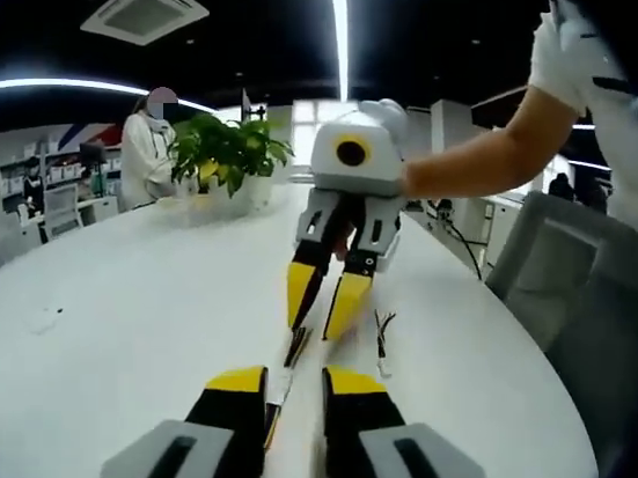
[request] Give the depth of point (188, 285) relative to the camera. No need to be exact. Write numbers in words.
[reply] twenty-nine centimetres
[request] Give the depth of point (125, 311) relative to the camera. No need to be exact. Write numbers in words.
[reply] twenty-one centimetres
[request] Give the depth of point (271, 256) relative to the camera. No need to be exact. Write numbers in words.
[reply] forty centimetres
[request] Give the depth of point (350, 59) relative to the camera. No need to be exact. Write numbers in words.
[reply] three hundred thirty centimetres
